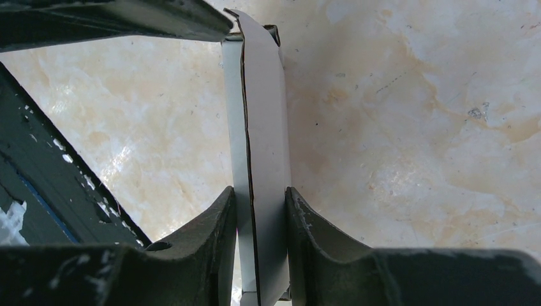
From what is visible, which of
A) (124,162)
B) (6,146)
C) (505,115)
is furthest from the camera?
(6,146)

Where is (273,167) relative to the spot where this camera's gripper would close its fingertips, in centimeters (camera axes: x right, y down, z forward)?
(0.5, -1.5, -2.4)

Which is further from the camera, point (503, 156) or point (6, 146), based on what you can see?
point (6, 146)

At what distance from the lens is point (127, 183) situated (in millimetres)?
251

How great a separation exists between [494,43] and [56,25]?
0.695 feet

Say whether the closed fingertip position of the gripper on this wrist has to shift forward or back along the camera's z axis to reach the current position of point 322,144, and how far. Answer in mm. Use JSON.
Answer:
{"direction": "forward", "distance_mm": 49}

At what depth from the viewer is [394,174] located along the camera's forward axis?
0.619ft

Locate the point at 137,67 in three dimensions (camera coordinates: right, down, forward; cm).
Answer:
(-11.0, -7.2, 22.7)

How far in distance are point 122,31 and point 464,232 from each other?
22.0 cm

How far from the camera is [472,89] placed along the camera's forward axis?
0.168m

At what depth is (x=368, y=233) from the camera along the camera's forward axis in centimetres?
20.1

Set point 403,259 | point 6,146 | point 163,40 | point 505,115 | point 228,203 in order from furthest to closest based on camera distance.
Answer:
point 6,146, point 163,40, point 505,115, point 228,203, point 403,259

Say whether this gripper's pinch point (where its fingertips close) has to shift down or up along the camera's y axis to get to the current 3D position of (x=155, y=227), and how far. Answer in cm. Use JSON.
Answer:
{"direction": "down", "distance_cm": 4.6}

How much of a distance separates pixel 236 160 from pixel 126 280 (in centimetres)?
8.8

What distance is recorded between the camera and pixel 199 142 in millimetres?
224

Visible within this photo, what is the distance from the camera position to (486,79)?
0.540ft

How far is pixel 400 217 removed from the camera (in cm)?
19.3

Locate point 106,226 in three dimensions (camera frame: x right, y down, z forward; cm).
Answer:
(-16.0, 7.0, 26.5)

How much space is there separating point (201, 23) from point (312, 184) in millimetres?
149

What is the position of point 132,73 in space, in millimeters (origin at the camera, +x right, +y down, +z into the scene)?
(-116, -68, 229)

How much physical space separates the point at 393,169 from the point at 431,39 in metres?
0.085

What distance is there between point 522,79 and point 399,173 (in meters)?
0.088

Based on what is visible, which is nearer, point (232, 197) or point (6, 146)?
point (232, 197)

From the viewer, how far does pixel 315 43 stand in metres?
0.187

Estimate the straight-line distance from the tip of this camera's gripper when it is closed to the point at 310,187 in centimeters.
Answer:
6.6

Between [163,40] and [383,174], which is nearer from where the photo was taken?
[383,174]

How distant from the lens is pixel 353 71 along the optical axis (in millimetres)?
184
